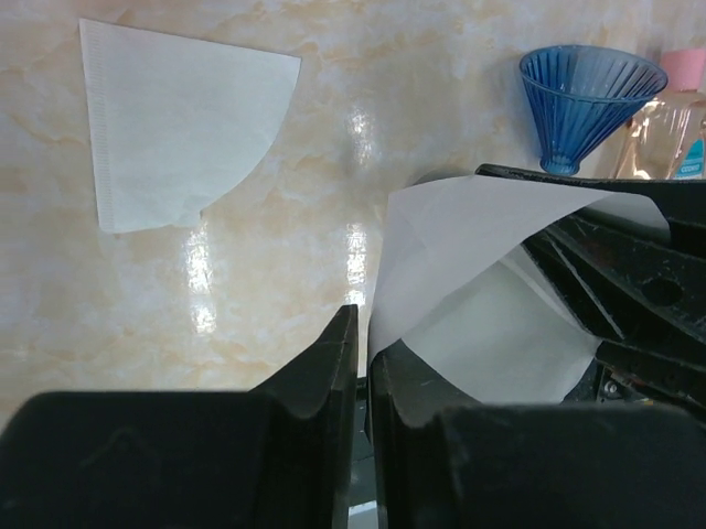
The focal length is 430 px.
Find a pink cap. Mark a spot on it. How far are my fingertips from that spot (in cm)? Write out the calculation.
Where the fingertips would meet: at (361, 320), depth ~ 14.9 cm
Pink cap: at (685, 65), depth ~ 34.1 cm
Forward = object depth - fingertip depth = 34.1 - 14.9 = 19.2 cm
Right of the fingertips ~ 26.0 cm
Down from the fingertips ~ -17.9 cm
Distance = sqrt(forward**2 + right**2 + down**2) = sqrt(19.2**2 + 26.0**2 + (-17.9)**2) = 36.9 cm
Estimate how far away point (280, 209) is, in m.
0.295
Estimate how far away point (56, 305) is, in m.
0.263
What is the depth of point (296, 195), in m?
0.296
